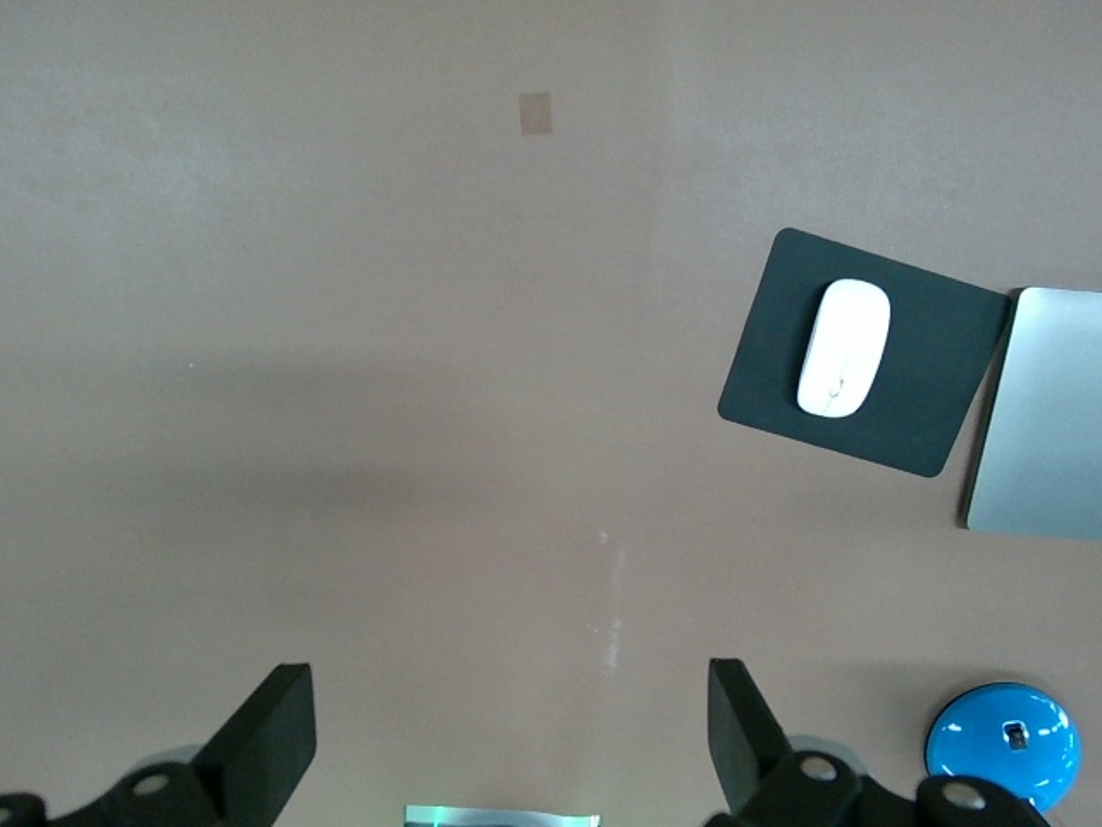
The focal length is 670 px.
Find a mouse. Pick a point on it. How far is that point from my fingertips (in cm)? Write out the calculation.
Where the fingertips would meet: pixel (514, 673), depth: about 16.4 cm
Mouse: pixel (848, 340), depth: about 52.2 cm
Forward = object depth - fingertip depth = 52.2 - 16.4 = 35.8 cm
Right of the fingertips: about 23.9 cm
Down from the fingertips: about -12.5 cm
Total distance = sqrt(forward^2 + right^2 + down^2) = sqrt(35.8^2 + 23.9^2 + (-12.5)^2) = 44.8 cm
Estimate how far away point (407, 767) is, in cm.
64.5
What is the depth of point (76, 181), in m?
0.51
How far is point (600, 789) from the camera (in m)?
0.65
